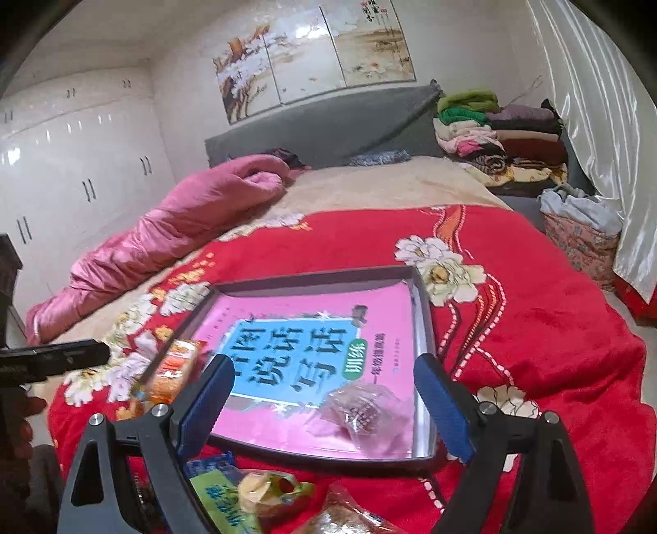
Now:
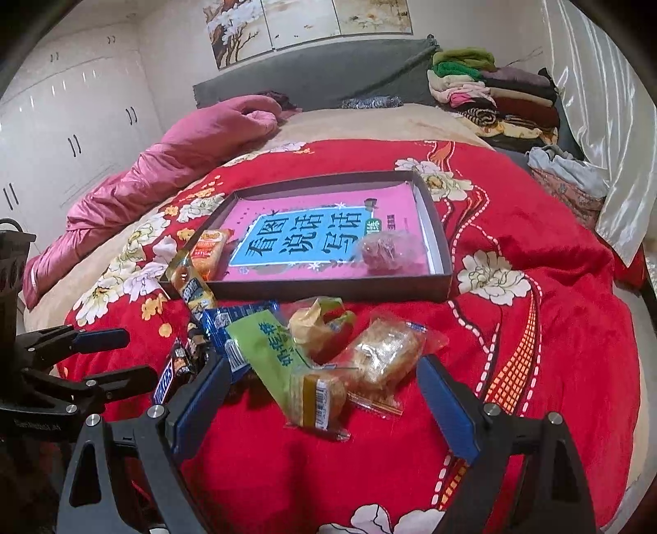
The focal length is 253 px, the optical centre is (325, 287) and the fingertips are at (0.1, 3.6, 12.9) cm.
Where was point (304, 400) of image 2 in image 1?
out of view
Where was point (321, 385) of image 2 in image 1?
out of view
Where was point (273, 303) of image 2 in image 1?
[229, 455]
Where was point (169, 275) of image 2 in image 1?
[139, 390]
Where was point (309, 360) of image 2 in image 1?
[258, 526]
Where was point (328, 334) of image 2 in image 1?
[279, 506]
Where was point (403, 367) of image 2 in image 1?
out of view
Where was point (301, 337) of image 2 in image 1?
[248, 508]
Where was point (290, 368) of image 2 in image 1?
[239, 528]
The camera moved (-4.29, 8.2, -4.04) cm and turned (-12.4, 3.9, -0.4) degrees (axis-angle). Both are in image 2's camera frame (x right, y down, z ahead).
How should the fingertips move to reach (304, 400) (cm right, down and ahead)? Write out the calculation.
Same point in image 1: out of view, so can't triangulate
Depth ≈ 14.0 cm
Right of the camera ≈ -1.3 cm
Down from the camera ≈ 6.7 cm
From the fingertips = (right, down, depth) − fingertips = (-1.3, 6.7, 14.0) − (0.1, 3.6, 12.9) = (-1.4, 3.1, 1.1) cm
Would closing now pinch that exact spot? no
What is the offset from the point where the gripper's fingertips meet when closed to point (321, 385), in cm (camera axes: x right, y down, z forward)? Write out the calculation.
Same point in image 1: out of view, so can't triangulate
Depth ≈ 13.6 cm
Right of the camera ≈ -0.2 cm
Down from the camera ≈ 5.6 cm
From the fingertips = (right, down, depth) − fingertips = (-0.2, 5.6, 13.6) − (0.1, 3.6, 12.9) = (-0.3, 2.0, 0.7) cm
Would closing now pinch that exact spot? no
